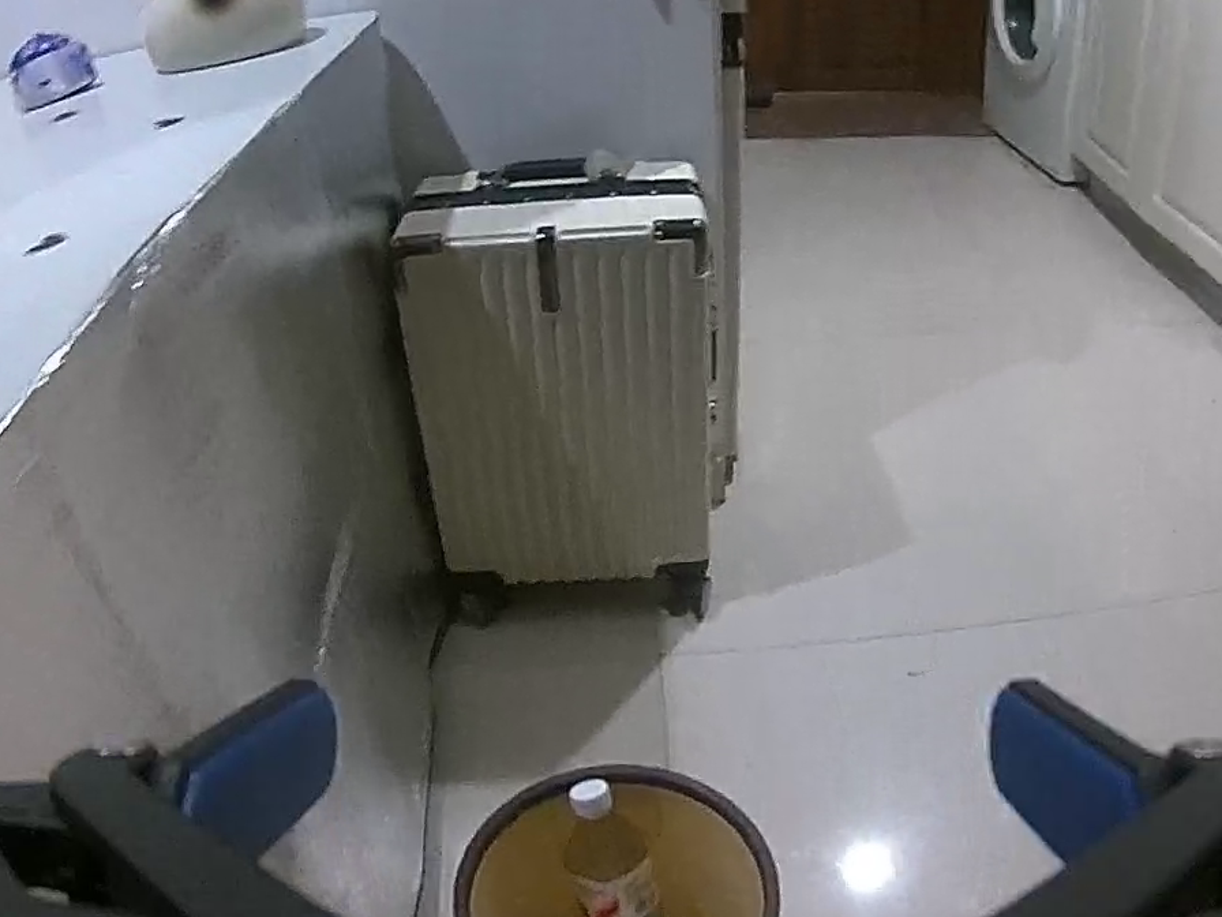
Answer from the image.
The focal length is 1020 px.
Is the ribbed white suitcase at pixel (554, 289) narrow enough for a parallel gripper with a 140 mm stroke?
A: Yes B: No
B
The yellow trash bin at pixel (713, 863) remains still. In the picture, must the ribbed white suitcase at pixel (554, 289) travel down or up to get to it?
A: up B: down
B
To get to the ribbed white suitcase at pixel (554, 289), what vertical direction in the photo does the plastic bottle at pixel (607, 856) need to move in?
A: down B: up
B
